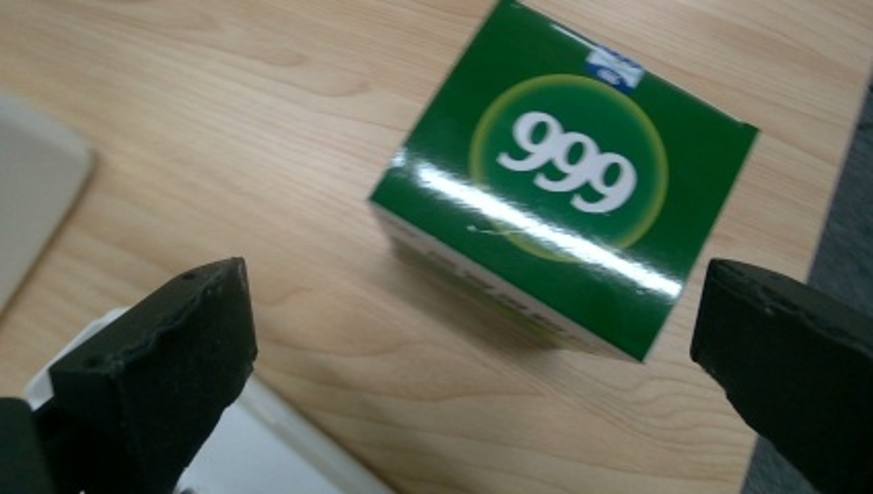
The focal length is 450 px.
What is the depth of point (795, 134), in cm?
20.6
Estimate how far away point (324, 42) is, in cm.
21.2
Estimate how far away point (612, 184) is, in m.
0.123
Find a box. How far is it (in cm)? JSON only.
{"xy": [567, 225], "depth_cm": 12.1}
